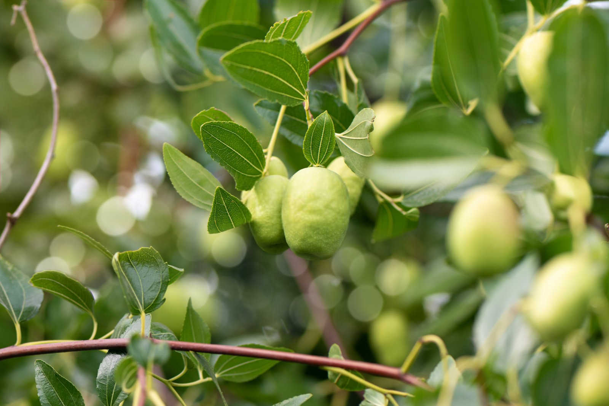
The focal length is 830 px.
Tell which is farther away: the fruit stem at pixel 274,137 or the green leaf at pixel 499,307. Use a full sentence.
Of the pair the fruit stem at pixel 274,137 and the green leaf at pixel 499,307, the one farther out is the fruit stem.
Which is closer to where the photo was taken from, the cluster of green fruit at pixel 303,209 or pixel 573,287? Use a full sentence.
For the cluster of green fruit at pixel 303,209 versus pixel 573,287, closer to the camera is pixel 573,287.
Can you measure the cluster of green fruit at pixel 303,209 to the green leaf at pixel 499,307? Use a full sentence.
A straight line from the cluster of green fruit at pixel 303,209 to the green leaf at pixel 499,307 would be 0.073 metres long.
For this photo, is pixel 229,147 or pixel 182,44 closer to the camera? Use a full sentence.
The nearer to the camera, of pixel 229,147 and pixel 182,44, is pixel 229,147.
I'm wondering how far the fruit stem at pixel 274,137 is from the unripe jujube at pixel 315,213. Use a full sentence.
A straight line from the unripe jujube at pixel 315,213 to the fruit stem at pixel 274,137 would be 0.042 metres long.
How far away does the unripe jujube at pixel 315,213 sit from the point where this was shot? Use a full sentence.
Relative to the camera, the unripe jujube at pixel 315,213 sits at a depth of 0.284 metres.
